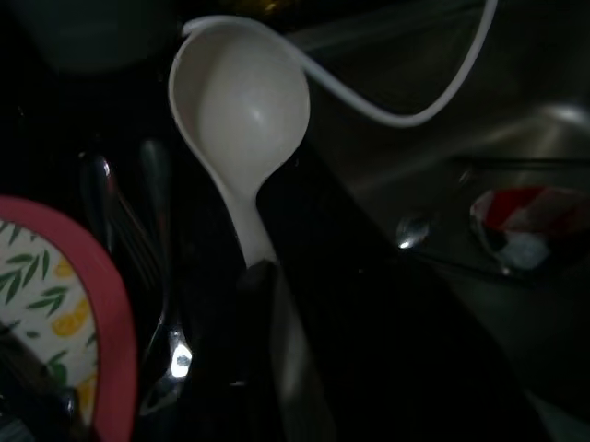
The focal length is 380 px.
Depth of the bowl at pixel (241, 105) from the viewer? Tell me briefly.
0.171 metres or so.
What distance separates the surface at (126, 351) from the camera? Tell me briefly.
Around 0.131 metres.
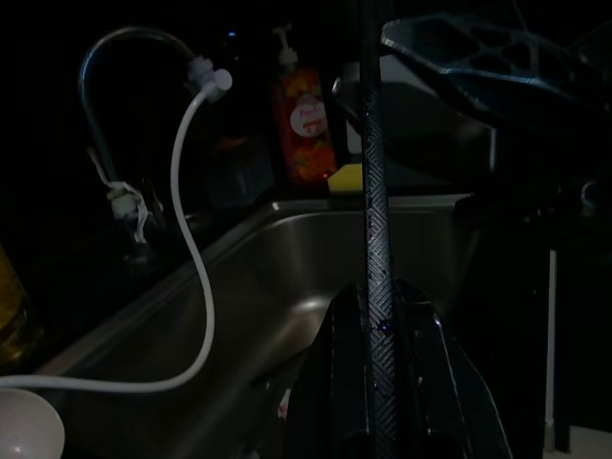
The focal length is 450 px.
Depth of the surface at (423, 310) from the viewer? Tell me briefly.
0.087 metres or so.
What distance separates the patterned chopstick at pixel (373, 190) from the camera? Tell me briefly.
Around 0.094 metres.
